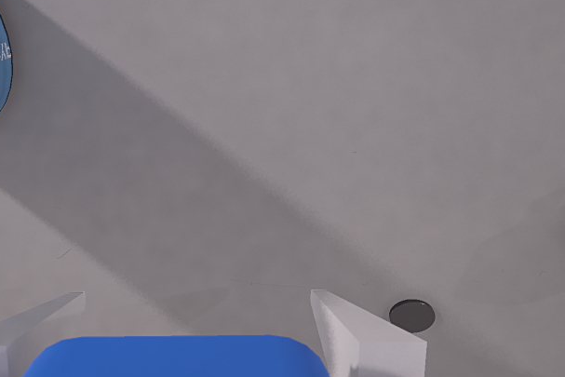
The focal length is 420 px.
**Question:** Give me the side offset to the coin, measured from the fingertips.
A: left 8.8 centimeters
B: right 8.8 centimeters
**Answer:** B

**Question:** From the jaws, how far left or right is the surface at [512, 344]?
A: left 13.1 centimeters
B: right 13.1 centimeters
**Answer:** B

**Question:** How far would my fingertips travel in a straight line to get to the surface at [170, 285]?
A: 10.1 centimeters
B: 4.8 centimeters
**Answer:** B

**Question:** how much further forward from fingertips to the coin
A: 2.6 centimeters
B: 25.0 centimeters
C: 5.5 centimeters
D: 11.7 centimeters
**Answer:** A

